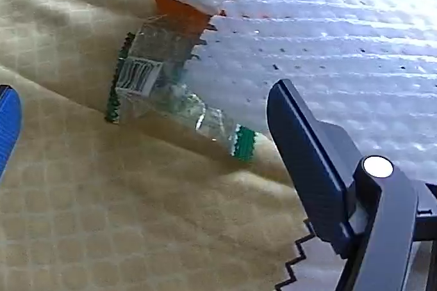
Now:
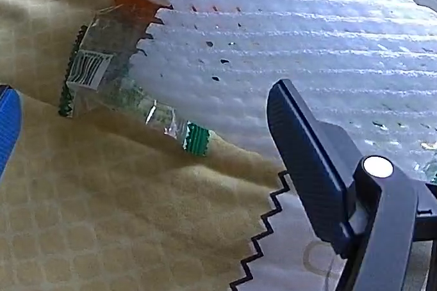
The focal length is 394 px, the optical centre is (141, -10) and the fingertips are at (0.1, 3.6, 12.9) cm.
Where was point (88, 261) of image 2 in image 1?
[135, 264]
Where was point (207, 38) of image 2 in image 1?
[259, 44]
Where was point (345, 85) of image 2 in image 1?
[393, 89]
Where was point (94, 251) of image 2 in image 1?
[141, 254]
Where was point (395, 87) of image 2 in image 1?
out of view
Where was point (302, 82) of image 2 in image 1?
[353, 86]
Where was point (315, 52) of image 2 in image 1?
[365, 57]
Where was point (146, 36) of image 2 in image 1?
[200, 42]
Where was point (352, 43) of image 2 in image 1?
[398, 48]
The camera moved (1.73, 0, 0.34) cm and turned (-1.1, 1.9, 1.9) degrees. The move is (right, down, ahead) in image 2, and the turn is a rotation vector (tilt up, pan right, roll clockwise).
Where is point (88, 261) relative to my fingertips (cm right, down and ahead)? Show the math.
Match in image 1: (135, 264)
Lens distortion: too large to triangulate
Depth ≈ 12.2 cm
Right of the camera ≈ -2.0 cm
Down from the camera ≈ 10.3 cm
Offset = (right, down, depth) - fingertips = (-2.0, 10.3, 12.2) - (0.1, 3.6, 12.9) = (-2.1, 6.7, -0.7) cm
Between the fingers? no
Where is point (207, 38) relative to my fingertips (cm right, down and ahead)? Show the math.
Match in image 1: (259, 44)
Lens distortion: too large to triangulate
Depth ≈ 14.6 cm
Right of the camera = (x - centre x) × depth / focal length = (207 - 141) × 14.6 / 394 = 2.4 cm
Down from the camera = (y - centre y) × depth / focal length = (38 - (-10)) × 14.6 / 394 = 1.8 cm
Offset = (right, down, depth) - fingertips = (2.4, 1.8, 14.6) - (0.1, 3.6, 12.9) = (2.3, -1.8, 1.7) cm
Between the fingers? no
